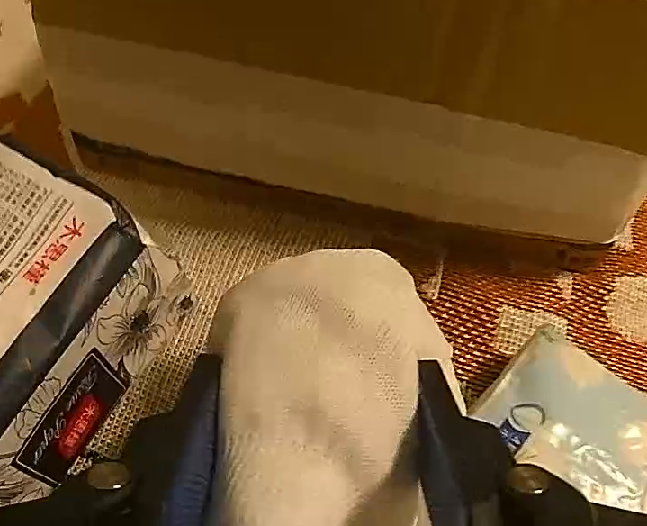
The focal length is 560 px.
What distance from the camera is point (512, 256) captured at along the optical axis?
0.604 ft

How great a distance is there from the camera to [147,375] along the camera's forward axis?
158mm

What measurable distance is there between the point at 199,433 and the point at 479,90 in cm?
10.4

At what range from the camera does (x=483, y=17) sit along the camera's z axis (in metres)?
0.117

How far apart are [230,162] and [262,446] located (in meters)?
0.104

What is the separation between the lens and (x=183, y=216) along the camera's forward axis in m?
0.195

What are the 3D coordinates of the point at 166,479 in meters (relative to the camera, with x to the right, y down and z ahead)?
(-0.024, 0.034, 0.080)

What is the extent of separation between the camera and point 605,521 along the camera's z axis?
7.3 centimetres

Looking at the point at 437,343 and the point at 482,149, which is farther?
the point at 482,149

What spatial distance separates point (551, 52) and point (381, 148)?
56 millimetres

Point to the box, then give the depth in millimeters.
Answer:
(364,29), 127 millimeters

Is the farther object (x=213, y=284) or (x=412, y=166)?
(x=213, y=284)

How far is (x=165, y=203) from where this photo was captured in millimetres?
199

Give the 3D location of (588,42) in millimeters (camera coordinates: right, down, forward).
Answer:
(64, -52, 116)

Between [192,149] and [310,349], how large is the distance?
94 mm

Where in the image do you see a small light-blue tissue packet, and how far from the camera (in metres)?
[598,443], 0.127 metres

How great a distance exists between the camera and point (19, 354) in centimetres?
10.9

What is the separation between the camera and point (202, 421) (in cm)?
9.8

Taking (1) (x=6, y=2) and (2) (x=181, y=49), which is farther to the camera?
(1) (x=6, y=2)

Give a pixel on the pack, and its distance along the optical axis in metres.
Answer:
(4,335), 0.110 metres
